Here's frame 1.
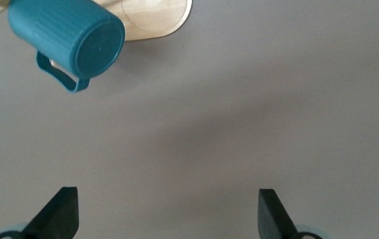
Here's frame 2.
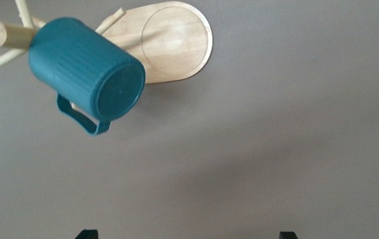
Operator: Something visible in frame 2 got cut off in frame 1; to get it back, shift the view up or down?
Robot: Up.
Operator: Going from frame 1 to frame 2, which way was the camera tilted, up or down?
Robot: Up.
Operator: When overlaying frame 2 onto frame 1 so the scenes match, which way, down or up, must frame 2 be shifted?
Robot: Up.
